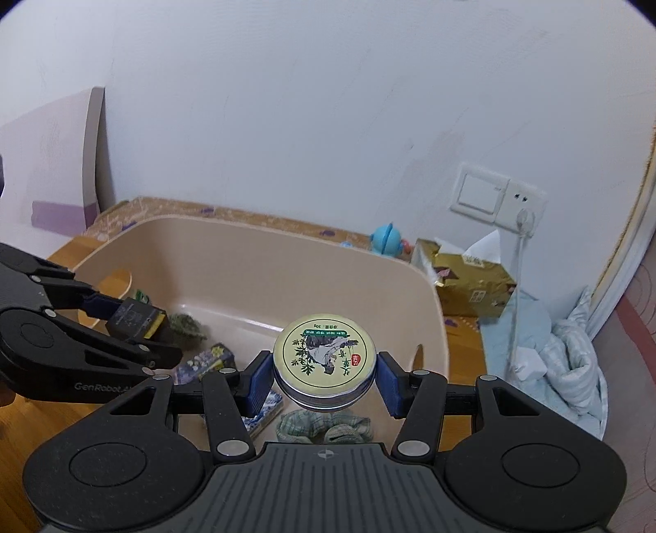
Q1. camera to pixel (142, 174) distance pls
A1. I'd say 589 mm.

Q2. what is distance between pixel (130, 338) and pixel (281, 295)
A2. The distance is about 168 mm.

Q3. Depth estimate for pixel (306, 134), please.
A3. Close to 475 mm.

Q4. what is distance of pixel (130, 338) to the camera
A4. Depth: 173 mm.

Q5. depth from camera for pixel (447, 198)
A5. It's about 482 mm away.

